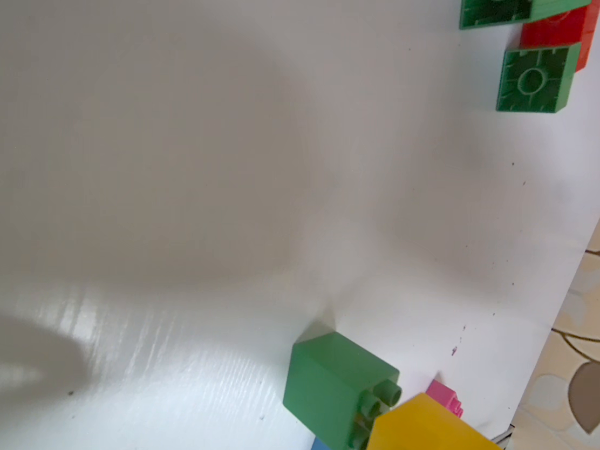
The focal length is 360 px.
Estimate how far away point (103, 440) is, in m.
0.117
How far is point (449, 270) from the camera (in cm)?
25.1
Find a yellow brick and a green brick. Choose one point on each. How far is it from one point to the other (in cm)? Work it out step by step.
Yellow brick: at (421, 430), depth ≈ 13.4 cm
Green brick: at (342, 386), depth ≈ 14.5 cm
Difference across the image ≈ 2.9 cm
Depth difference = 14.5 − 13.4 = 1.1 cm
Straight-line distance = √(difference across the image² + depth difference²) = √(2.9² + 1.1²) = 3.1 cm
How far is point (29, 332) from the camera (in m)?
0.093
